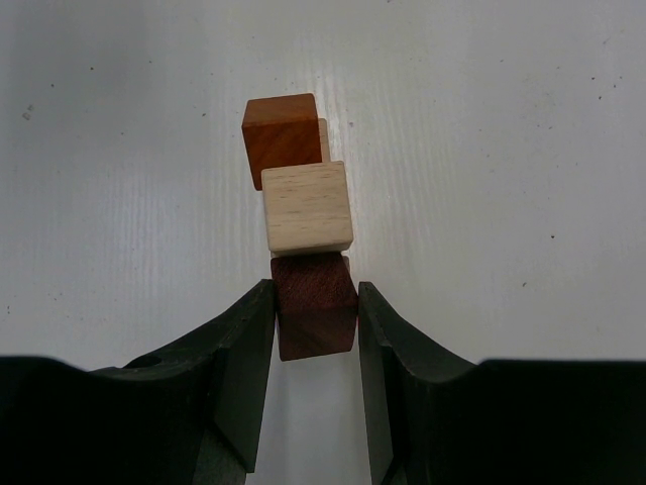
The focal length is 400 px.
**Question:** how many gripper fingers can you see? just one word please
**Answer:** two

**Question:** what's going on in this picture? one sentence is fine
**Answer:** a black two-fingered gripper is closed around a dark brown wooden block, with a pale block and a reddish-brown one lined up next to it on a whitish surface.

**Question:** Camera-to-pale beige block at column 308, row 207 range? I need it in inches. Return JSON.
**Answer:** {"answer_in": 5.4}

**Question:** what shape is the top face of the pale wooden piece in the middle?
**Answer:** it's roughly square with slightly rounded corners.

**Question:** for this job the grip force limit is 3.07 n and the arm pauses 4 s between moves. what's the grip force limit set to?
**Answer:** 3.07 n

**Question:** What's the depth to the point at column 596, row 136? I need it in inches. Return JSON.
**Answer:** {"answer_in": 8.6}

